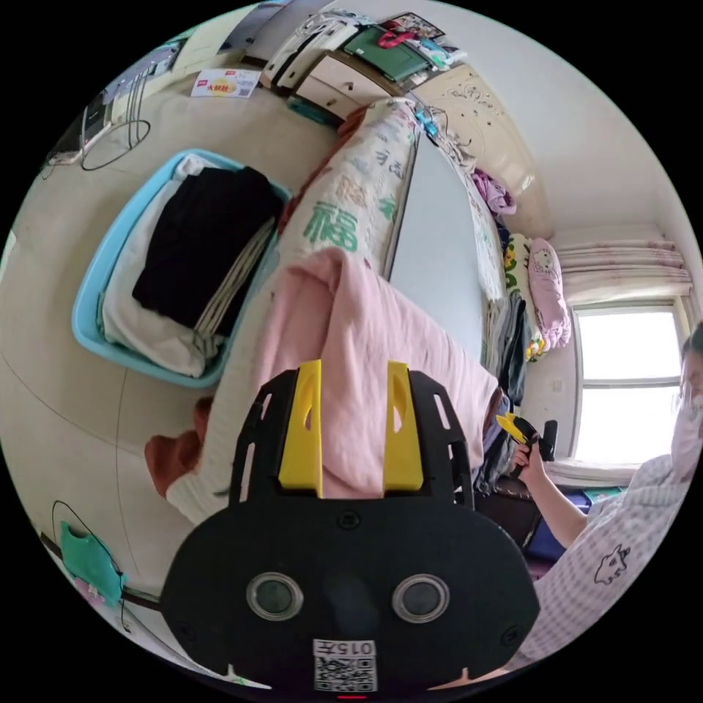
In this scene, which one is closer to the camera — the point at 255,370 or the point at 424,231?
the point at 255,370

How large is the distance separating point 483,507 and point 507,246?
1754 millimetres

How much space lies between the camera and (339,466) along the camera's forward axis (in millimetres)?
217

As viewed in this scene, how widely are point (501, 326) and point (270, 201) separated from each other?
81.5 cm

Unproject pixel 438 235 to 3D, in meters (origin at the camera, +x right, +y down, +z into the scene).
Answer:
(0.217, -0.318, 0.447)

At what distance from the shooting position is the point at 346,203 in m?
0.28

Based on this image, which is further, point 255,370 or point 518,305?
point 518,305

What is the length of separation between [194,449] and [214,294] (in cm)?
27.1

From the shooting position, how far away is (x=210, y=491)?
0.559ft

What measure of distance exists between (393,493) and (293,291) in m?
0.21

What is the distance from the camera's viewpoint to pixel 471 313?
1.785 ft

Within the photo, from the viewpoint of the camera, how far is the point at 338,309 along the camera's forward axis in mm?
220

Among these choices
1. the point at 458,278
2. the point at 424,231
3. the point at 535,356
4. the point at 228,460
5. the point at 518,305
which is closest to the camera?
the point at 228,460

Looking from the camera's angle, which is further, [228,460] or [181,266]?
[181,266]

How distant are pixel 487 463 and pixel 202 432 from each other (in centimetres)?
75.5

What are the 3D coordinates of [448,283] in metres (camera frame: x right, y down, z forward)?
(0.231, -0.186, 0.452)

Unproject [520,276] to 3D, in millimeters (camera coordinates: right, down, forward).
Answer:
(1115, -555, 1043)

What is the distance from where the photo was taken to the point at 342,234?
0.882 feet

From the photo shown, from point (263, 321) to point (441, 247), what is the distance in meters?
0.46

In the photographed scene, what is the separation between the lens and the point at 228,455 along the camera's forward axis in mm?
180

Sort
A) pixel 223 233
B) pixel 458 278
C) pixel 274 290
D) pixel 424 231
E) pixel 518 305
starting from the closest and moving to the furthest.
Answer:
pixel 274 290 → pixel 223 233 → pixel 424 231 → pixel 458 278 → pixel 518 305

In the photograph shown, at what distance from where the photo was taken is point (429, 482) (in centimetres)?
6.0

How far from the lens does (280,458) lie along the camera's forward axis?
0.222 feet
